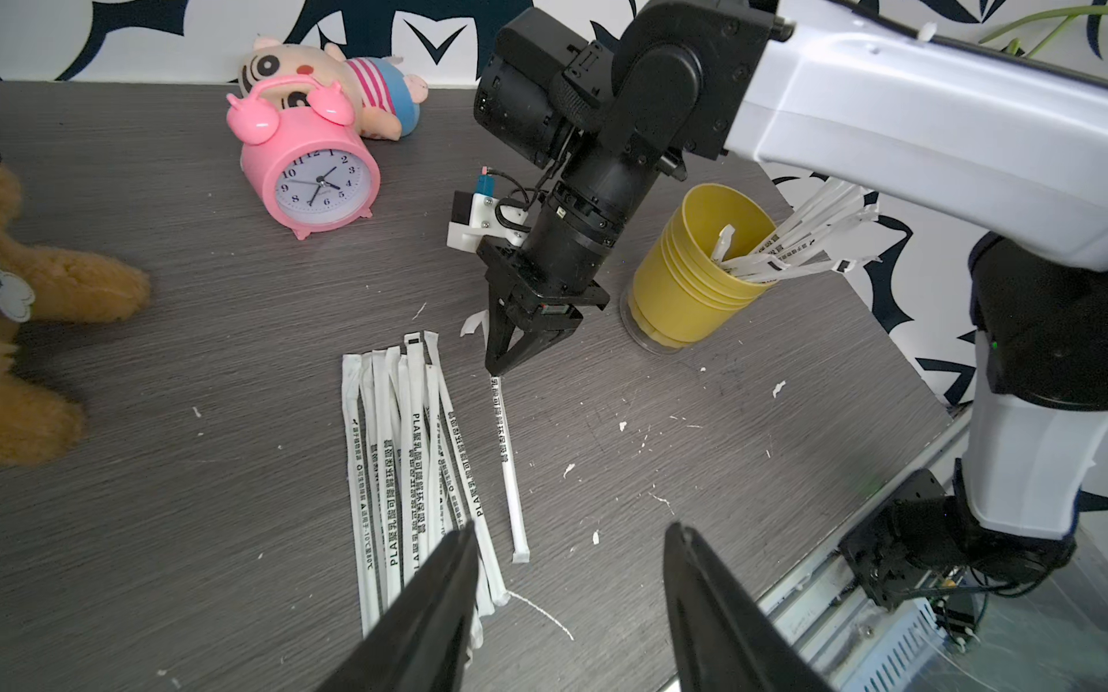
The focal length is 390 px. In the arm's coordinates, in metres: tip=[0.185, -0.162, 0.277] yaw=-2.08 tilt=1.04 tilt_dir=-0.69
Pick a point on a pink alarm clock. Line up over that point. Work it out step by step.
Pink alarm clock: at (309, 166)
Going straight down, the gripper lands at: (469, 573)
Offset right in the image ~ -0.184 m
Offset up in the image ~ 0.293 m
Image right, in the arm's axes = (cos(yaw), sin(yaw)) = (cos(-2.08), sin(-2.08)) = (-0.487, -0.873)
Image up, in the arm's axes = (-sin(yaw), cos(yaw)) = (0.873, -0.487)
Move = offset right * image right + offset up * image up = -0.184 * (-0.487, -0.873) + 0.293 * (0.873, -0.487) = (0.345, 0.018) m
Target = tip + move = (0.185, -0.162) + (0.345, 0.018) = (0.530, -0.144) m
Length of the move = sqrt(0.345**2 + 0.018**2) = 0.345 m
Lined up before the move (within 0.02 m)? 0.345 >= 0.02, so no
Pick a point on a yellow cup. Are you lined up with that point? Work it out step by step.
Yellow cup: at (682, 296)
Going straight down, the gripper lands at: (469, 573)
Offset right in the image ~ 0.169 m
Offset up in the image ~ 0.217 m
Image right, in the arm's axes = (cos(yaw), sin(yaw)) = (cos(-2.08), sin(-2.08)) = (-0.487, -0.873)
Image up, in the arm's axes = (-sin(yaw), cos(yaw)) = (0.873, -0.487)
Move = offset right * image right + offset up * image up = 0.169 * (-0.487, -0.873) + 0.217 * (0.873, -0.487) = (0.107, -0.253) m
Target = tip + move = (0.185, -0.162) + (0.107, -0.253) = (0.292, -0.415) m
Length of the move = sqrt(0.107**2 + (-0.253)**2) = 0.275 m
Lined up (within 0.02 m)? 0.275 >= 0.02, so no
